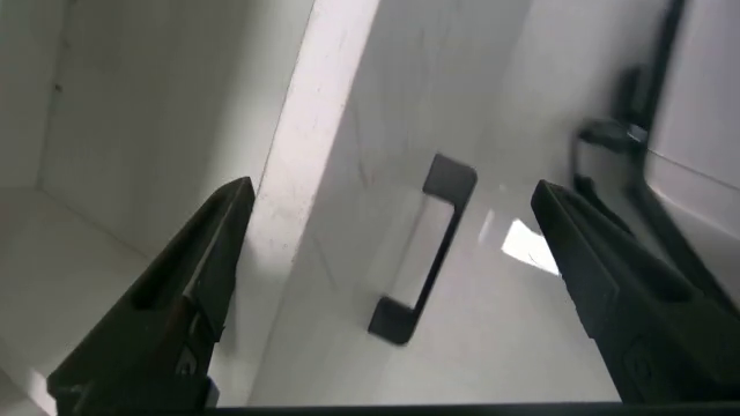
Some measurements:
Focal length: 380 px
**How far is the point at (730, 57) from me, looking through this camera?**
31.6 cm.

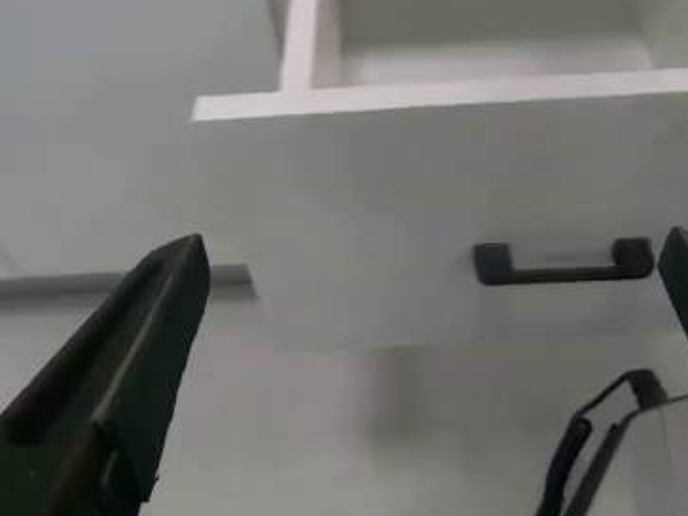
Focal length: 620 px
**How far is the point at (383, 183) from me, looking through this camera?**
31.1 cm.

